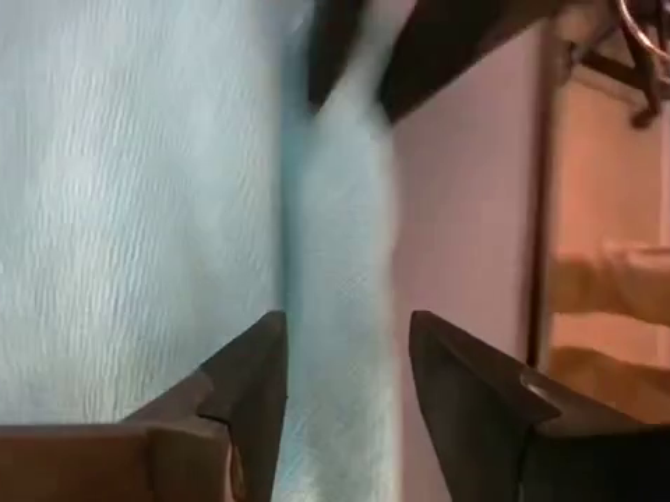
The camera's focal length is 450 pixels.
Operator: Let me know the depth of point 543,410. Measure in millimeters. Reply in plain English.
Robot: The camera is separated from point 543,410 by 62 millimeters.
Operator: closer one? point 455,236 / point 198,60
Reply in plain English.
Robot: Comparing point 455,236 with point 198,60, the nearer to the camera is point 198,60.
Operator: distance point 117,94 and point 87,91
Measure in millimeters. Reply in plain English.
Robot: The actual distance between point 117,94 and point 87,91 is close to 7 millimeters.
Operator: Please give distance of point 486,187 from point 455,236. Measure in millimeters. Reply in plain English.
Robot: The Euclidean distance from point 486,187 to point 455,236 measures 24 millimeters.
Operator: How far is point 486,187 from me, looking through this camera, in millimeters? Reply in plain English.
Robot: In camera coordinates, point 486,187 has a depth of 173 millimeters.
